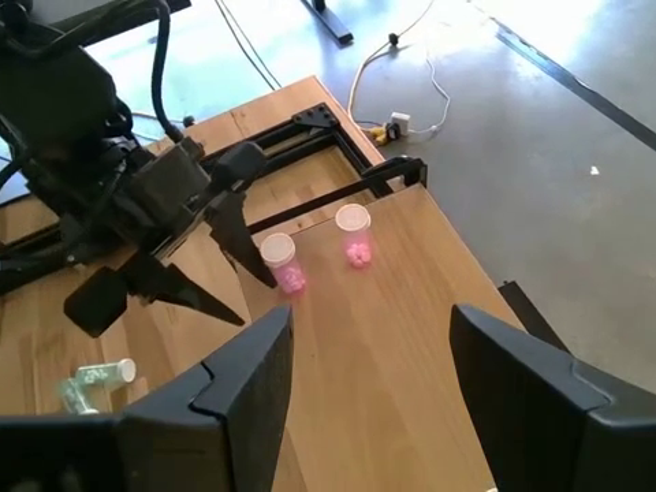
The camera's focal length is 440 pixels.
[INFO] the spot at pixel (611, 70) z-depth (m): 1.9
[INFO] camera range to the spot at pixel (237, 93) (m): 2.3
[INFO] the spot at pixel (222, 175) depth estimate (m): 0.4
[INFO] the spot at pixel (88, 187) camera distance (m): 0.3
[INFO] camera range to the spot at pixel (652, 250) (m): 1.4
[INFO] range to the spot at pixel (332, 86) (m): 2.2
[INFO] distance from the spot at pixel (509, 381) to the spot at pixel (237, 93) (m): 2.4
